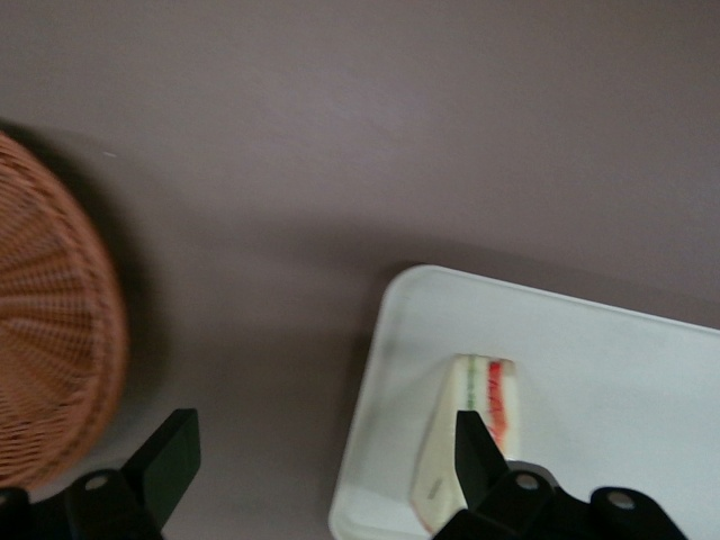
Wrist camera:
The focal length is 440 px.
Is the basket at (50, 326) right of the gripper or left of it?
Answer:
Confirmed: left.
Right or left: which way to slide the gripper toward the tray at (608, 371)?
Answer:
I'm going with right.
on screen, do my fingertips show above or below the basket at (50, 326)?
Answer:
The fingertips appear below the basket at (50, 326) in the image.
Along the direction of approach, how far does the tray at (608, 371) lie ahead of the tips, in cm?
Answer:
18.3 cm more.
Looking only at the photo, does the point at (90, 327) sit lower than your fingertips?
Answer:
No.
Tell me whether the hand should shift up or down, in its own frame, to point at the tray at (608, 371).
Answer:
You'd move down.
